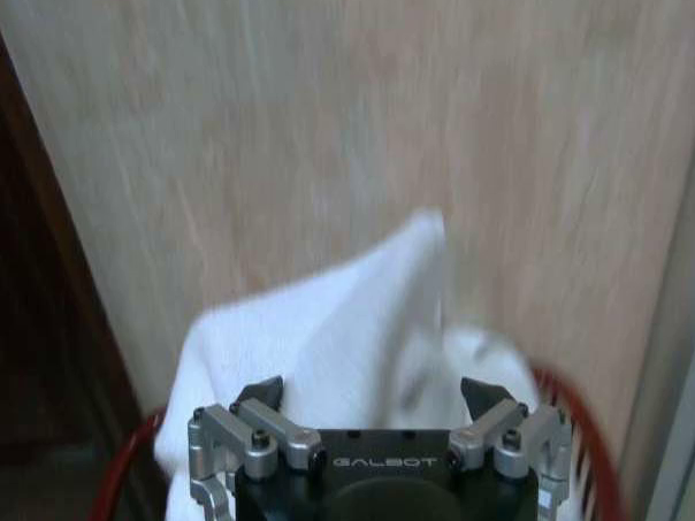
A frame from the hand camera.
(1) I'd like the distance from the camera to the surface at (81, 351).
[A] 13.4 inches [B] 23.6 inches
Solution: [A]
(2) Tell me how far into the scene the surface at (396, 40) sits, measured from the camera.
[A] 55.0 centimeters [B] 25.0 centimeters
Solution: [B]
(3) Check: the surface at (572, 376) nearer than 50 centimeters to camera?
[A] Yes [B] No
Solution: [A]
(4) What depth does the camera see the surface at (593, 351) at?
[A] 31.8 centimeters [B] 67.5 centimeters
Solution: [A]
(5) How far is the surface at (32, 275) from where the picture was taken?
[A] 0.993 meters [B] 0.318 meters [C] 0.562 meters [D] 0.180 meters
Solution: [B]
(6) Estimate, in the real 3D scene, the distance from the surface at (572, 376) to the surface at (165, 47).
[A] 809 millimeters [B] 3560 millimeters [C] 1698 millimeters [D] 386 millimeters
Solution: [D]
